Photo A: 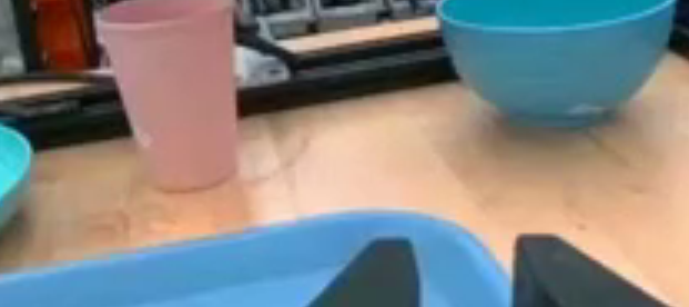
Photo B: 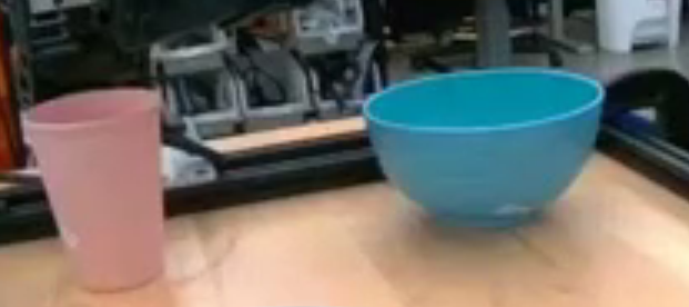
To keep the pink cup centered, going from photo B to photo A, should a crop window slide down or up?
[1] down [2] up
2

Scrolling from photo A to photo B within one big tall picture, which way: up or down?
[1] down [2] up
2

